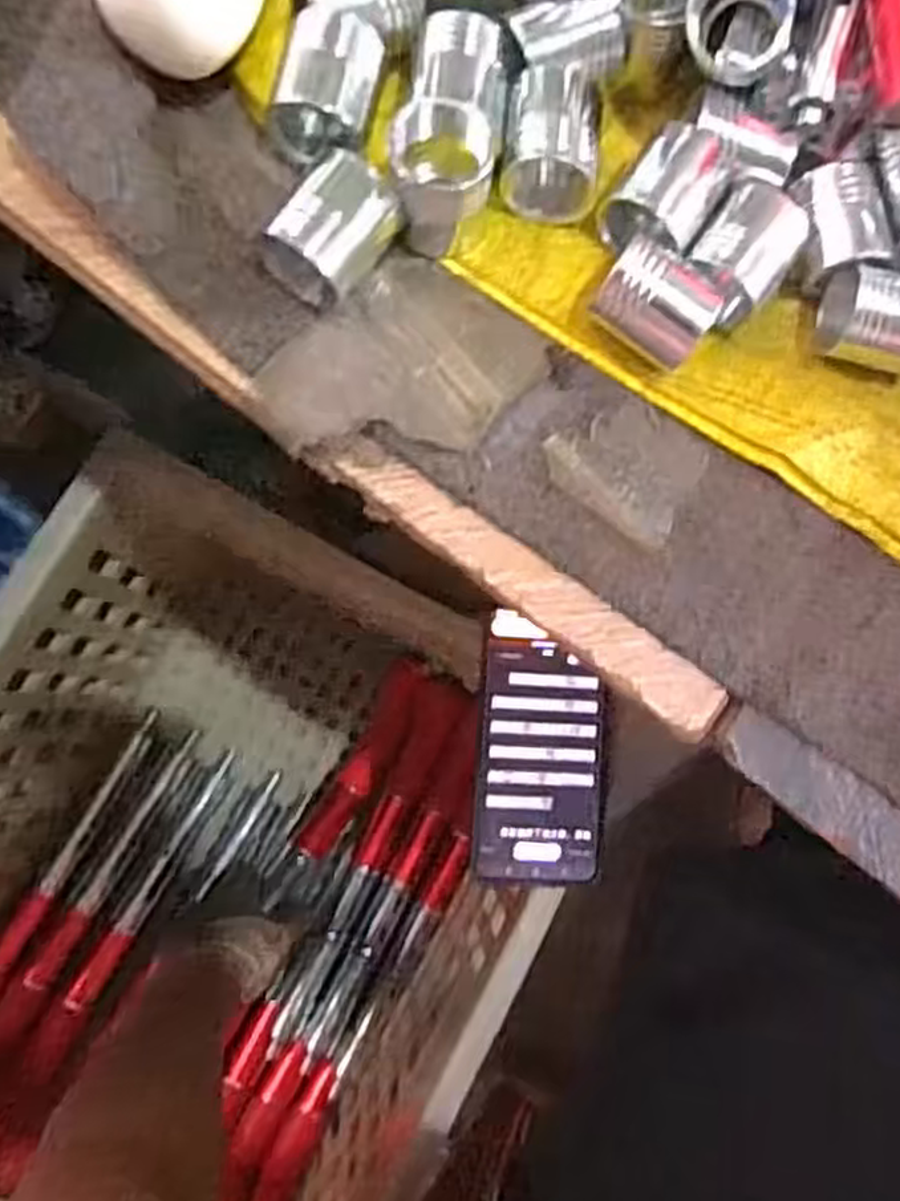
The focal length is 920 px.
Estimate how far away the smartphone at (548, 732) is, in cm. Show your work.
Opposite edges: (529, 620), (513, 885)
Actual size parallel to the image plane: about 15.3 cm
Size in pixels = sqrt((529 - 513)^2 + (885 - 620)^2) = 265 px
Distance = focal length * actual size / size in pixels = 920 * 15.3 / 265 = 53.1 cm
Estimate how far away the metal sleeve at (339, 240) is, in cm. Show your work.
Opposite edges: (378, 172), (283, 288)
Actual size parallel to the image plane: about 4.3 cm
Size in pixels = sqrt((378 - 283)^2 + (288 - 172)^2) = 150 px
Distance = focal length * actual size / size in pixels = 920 * 4.3 / 150 = 26.4 cm
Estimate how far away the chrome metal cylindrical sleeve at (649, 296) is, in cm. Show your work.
Opposite edges: (611, 265), (706, 339)
Actual size parallel to the image plane: about 3.6 cm
Size in pixels = sqrt((706 - 611)^2 + (339 - 265)^2) = 120 px
Distance = focal length * actual size / size in pixels = 920 * 3.6 / 120 = 27.6 cm
